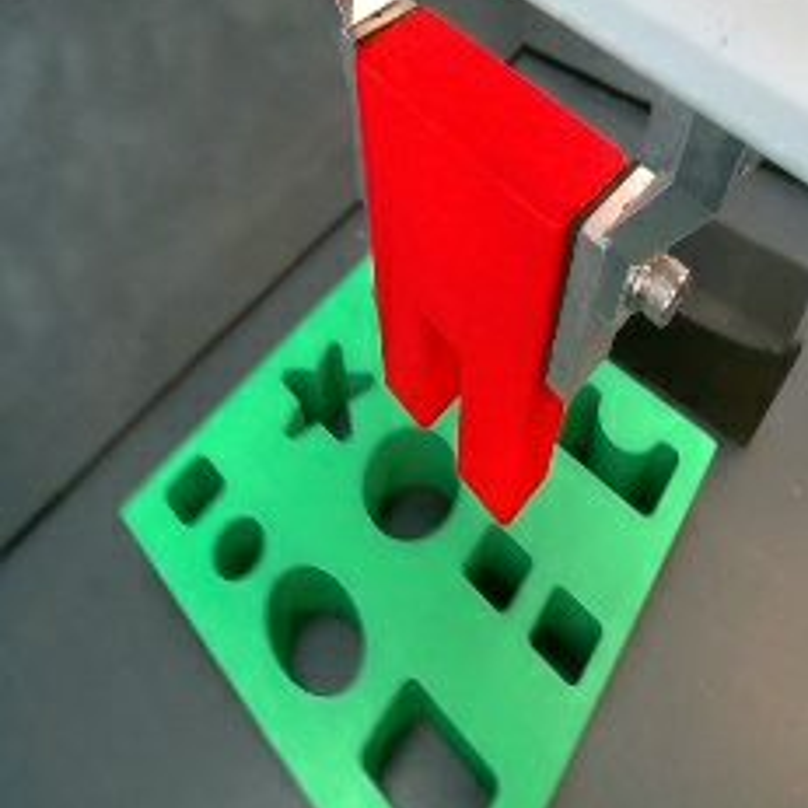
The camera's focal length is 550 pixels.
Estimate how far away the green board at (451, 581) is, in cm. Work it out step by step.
Actual size: about 24.4 cm
Edge pixels: (175, 452), (616, 658)
Size in the image = sqrt((616 - 175)^2 + (658 - 452)^2) = 487 px
Depth = focal length * actual size / size in the image = 550 * 24.4 / 487 = 27.6 cm
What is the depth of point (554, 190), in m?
0.107
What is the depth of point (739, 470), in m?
0.345
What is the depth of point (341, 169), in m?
0.462
